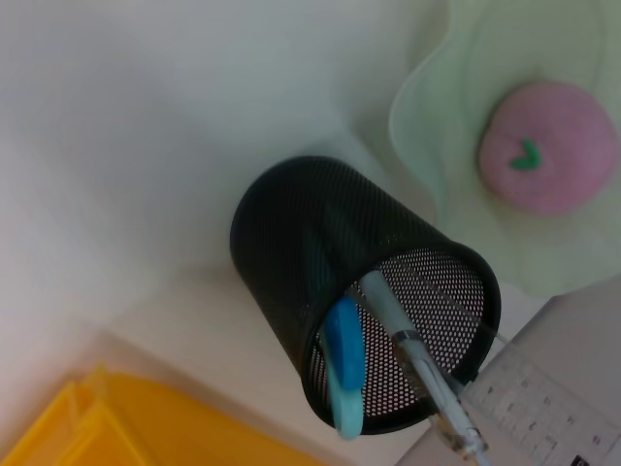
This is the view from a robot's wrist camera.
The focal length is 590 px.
[request] What depth does the camera see point (47, 65) at? [centimetres] Return JSON.
[reply] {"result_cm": 22.5}
[request] What depth does the camera see point (504, 249) at? [centimetres] Return JSON.
[reply] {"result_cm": 34.0}
[request] What depth does the camera see point (410, 116) at? [centimetres] Return JSON.
[reply] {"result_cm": 29.6}
[request] What depth does the camera see point (420, 229) at? [centimetres] Return JSON.
[reply] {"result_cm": 21.3}
[request] What depth does the camera see point (547, 451) at? [centimetres] Return JSON.
[reply] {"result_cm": 20.3}
[request] What depth does the camera see point (565, 187) at? [centimetres] Return JSON.
[reply] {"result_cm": 29.2}
[request] how far away is point (37, 369) from the camera in this shot
[centimetres] Return JSON.
[reply] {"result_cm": 27.4}
